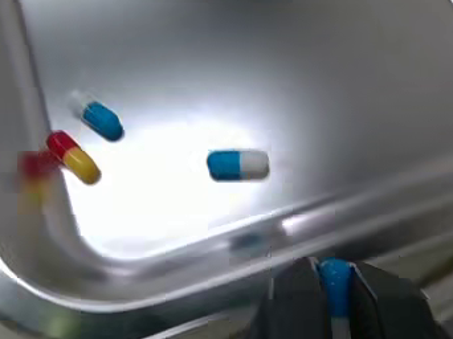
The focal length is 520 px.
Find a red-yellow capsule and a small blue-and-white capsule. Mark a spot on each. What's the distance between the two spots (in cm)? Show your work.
Red-yellow capsule: at (61, 143), depth ≈ 16.7 cm
Small blue-and-white capsule: at (227, 163), depth ≈ 17.1 cm
Gap across the image ≈ 5.4 cm
Depth gap = 17.1 - 16.7 = 0.4 cm
Total distance = sqrt(gap across the image^2 + depth gap^2) = sqrt(5.4^2 + 0.4^2) = 5.4 cm
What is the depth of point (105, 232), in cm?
16.6
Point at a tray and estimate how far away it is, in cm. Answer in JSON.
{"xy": [429, 82], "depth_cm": 19.3}
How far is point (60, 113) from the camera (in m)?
0.176
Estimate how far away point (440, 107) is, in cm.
19.0
